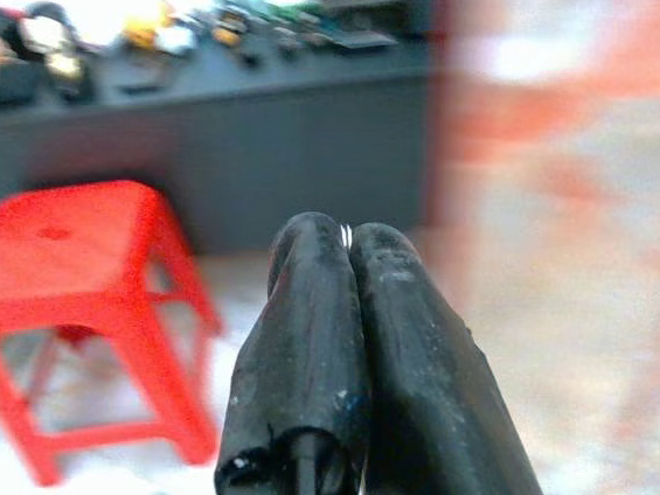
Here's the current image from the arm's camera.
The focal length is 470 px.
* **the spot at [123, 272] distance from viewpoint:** 657 millimeters
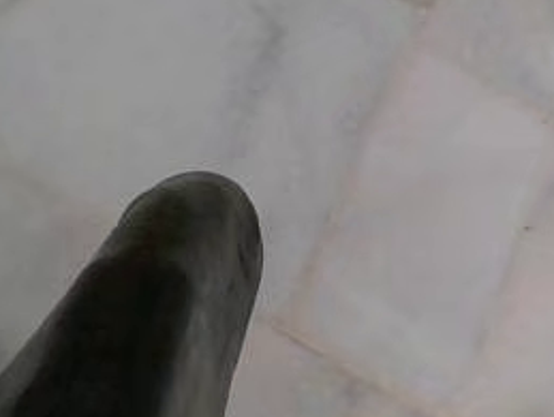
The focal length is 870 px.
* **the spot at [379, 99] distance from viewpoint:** 739 millimeters
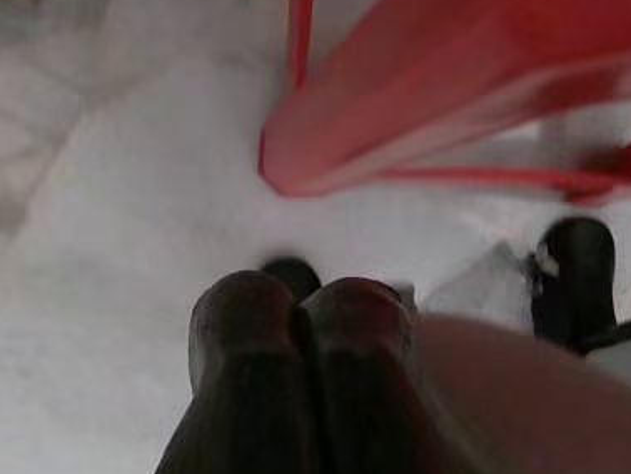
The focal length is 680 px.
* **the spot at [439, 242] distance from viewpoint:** 641 millimeters
